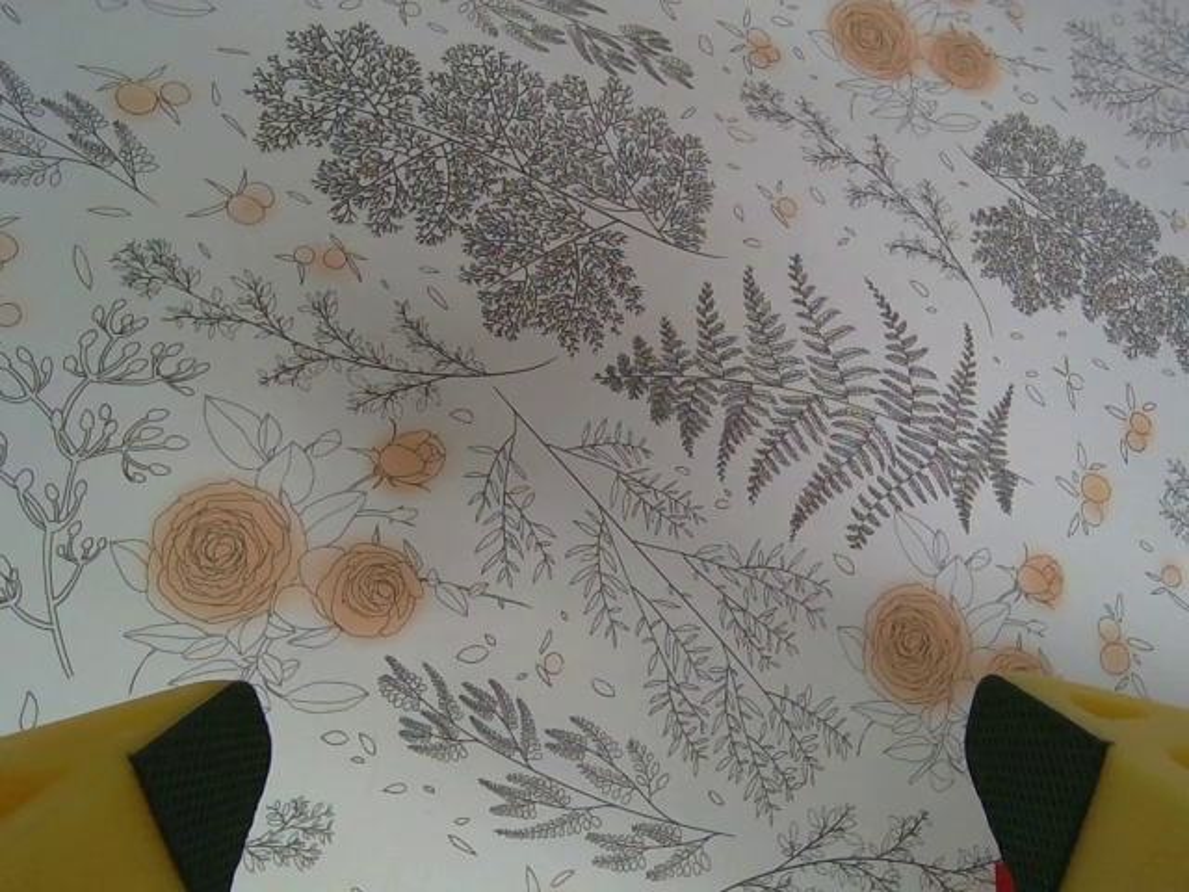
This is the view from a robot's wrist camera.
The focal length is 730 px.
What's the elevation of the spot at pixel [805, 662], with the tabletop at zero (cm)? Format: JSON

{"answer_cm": 0.0}

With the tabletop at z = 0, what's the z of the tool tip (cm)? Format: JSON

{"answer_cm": 12.3}

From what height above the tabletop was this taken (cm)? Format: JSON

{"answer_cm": 22.0}

